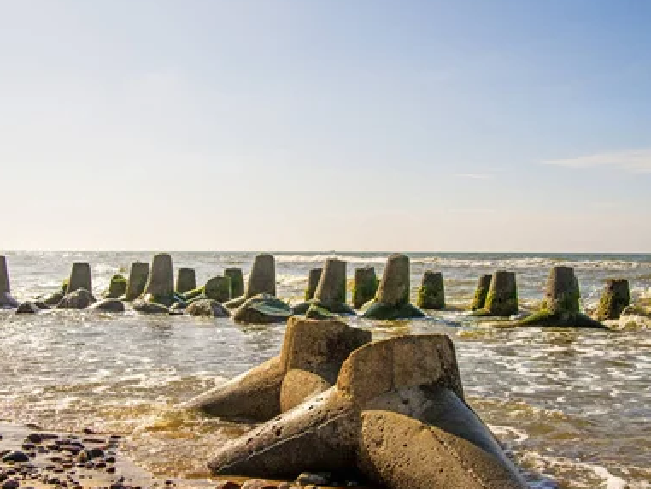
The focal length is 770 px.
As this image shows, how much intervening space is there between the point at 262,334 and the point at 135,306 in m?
7.44

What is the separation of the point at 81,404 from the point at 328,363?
9.78 ft

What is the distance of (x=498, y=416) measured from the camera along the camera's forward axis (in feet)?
25.9

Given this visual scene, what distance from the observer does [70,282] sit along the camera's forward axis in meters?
25.2

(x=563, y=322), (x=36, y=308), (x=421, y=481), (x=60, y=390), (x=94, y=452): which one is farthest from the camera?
(x=36, y=308)

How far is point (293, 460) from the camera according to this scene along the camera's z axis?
5.70 metres

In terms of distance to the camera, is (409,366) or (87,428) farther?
(87,428)

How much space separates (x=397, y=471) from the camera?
5205 millimetres

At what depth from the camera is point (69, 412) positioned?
778cm

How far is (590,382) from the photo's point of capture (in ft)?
32.8

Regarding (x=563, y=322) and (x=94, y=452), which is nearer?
(x=94, y=452)

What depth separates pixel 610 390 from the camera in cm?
939

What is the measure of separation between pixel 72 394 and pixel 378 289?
1252cm

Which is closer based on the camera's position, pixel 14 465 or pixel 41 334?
pixel 14 465

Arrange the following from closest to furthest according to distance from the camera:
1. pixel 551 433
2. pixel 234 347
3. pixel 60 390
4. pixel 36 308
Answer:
1. pixel 551 433
2. pixel 60 390
3. pixel 234 347
4. pixel 36 308

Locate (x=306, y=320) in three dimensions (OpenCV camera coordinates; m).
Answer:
(-0.18, 0.74, 7.35)

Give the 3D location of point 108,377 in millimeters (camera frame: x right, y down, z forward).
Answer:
(-2899, 1770, 10101)

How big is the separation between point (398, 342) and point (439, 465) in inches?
45.2

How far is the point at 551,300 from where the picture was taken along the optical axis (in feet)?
59.4

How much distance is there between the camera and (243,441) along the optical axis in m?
5.92

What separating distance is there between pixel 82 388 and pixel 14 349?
427 cm

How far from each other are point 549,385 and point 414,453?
5106 mm

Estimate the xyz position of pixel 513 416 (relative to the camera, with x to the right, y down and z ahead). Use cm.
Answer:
(194, 178, 788)
